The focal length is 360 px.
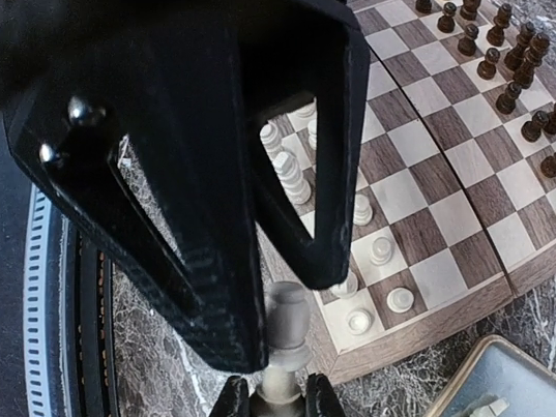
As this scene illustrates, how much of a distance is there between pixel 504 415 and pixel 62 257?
401 mm

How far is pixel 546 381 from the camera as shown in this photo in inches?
7.31

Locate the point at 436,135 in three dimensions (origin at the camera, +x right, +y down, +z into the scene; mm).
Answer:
(114, -53, 235)

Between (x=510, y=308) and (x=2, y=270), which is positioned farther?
(x=2, y=270)

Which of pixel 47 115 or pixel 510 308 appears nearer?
pixel 47 115

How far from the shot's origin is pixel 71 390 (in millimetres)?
261

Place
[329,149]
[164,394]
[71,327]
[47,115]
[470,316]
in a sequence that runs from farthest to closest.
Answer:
[71,327] > [164,394] > [470,316] > [329,149] > [47,115]

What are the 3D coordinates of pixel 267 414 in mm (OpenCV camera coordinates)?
(-2, 51, 78)

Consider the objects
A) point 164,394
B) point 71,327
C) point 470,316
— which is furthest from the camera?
point 71,327

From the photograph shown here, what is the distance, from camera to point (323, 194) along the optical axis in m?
0.10

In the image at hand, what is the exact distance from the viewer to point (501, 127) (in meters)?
0.23

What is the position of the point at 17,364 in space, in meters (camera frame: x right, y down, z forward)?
(-0.276, 0.165, 0.280)

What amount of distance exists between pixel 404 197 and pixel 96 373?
11.44 inches

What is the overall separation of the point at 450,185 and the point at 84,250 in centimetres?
31.6

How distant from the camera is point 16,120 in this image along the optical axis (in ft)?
0.22

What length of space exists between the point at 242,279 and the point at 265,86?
0.06 m

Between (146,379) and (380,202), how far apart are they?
228 mm

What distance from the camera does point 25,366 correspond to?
27.7cm

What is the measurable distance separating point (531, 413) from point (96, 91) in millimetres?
303

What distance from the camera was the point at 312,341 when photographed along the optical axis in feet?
0.70

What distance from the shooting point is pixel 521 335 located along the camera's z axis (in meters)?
0.20

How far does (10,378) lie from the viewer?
0.28 meters
